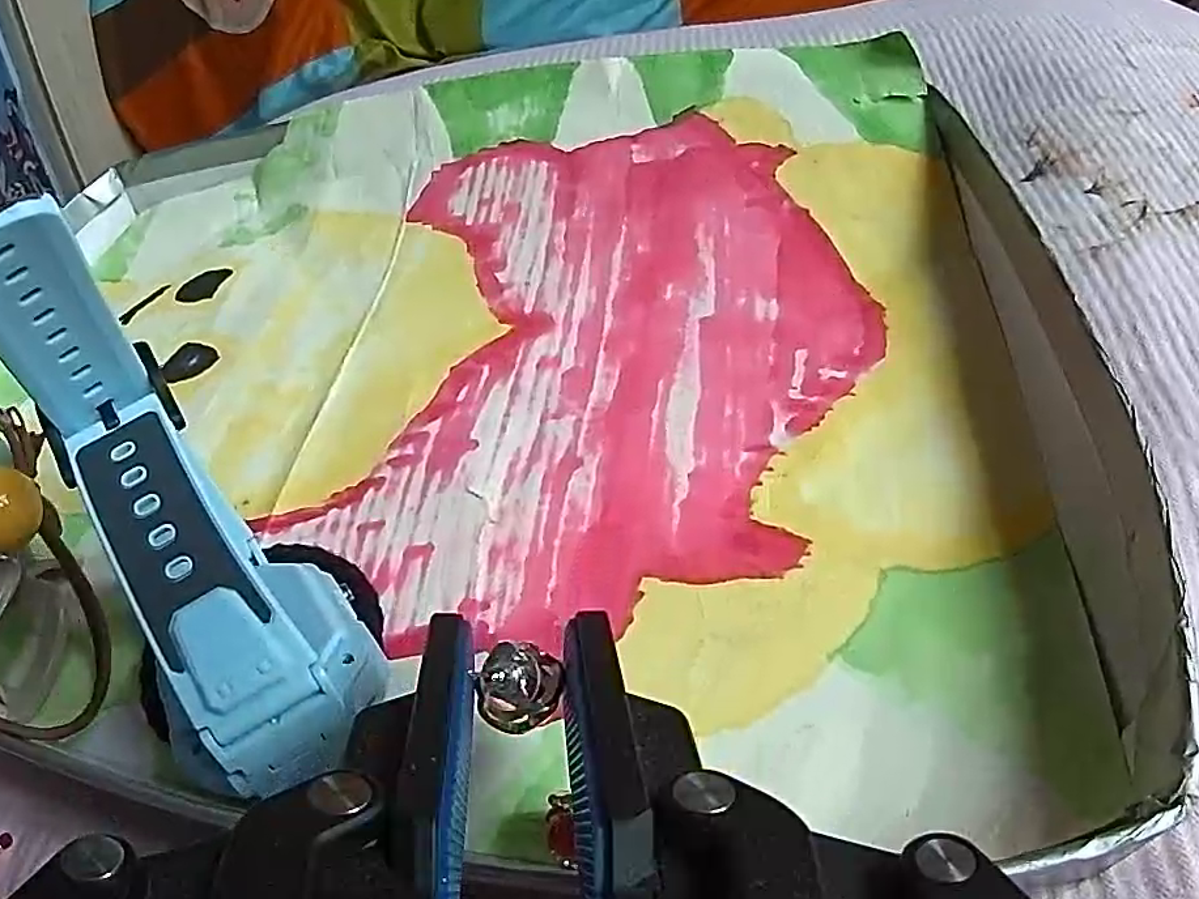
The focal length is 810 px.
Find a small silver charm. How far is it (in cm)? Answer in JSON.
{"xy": [513, 684], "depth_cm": 11.3}
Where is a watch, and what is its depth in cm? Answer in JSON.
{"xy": [183, 546], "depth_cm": 11.9}
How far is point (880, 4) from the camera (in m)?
0.32
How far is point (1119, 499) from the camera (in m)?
0.12
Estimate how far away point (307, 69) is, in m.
1.07
